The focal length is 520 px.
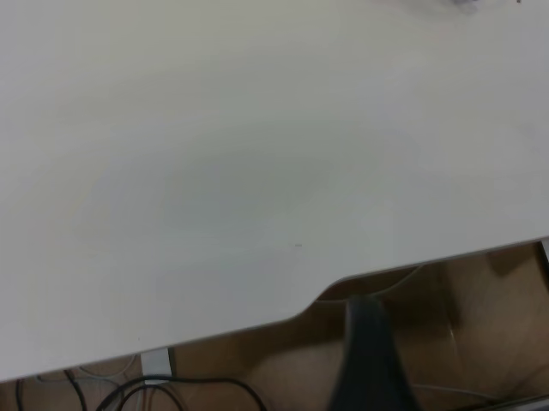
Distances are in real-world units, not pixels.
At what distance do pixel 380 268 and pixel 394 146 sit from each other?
0.120 metres

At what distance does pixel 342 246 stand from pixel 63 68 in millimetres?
327

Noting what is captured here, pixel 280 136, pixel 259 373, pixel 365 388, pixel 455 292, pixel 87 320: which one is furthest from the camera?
pixel 455 292

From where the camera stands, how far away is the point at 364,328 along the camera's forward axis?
4.20 inches

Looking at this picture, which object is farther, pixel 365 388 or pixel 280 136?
pixel 280 136

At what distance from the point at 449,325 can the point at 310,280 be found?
98.4 centimetres

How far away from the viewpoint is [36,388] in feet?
4.182

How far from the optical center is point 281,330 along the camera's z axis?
1.298 meters

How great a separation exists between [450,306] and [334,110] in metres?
0.979

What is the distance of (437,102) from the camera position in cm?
51.8

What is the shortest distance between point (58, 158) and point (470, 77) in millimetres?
407

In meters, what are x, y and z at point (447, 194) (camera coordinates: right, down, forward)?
(0.155, -0.016, 0.490)

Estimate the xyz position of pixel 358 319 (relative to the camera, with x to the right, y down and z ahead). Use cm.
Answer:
(1.6, 2.3, 11.1)

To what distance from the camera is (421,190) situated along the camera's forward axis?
0.491 metres

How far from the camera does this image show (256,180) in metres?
0.494

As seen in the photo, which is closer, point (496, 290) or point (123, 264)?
point (123, 264)

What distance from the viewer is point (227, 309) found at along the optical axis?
0.457 metres

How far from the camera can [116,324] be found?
45.3 centimetres

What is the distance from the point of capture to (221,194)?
489 millimetres

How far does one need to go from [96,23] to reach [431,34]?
34.3 cm

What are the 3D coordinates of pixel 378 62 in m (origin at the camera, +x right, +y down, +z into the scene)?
(0.099, -0.151, 0.532)

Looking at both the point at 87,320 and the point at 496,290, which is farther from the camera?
the point at 496,290

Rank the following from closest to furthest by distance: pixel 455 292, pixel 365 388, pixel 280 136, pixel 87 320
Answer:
pixel 365 388
pixel 87 320
pixel 280 136
pixel 455 292
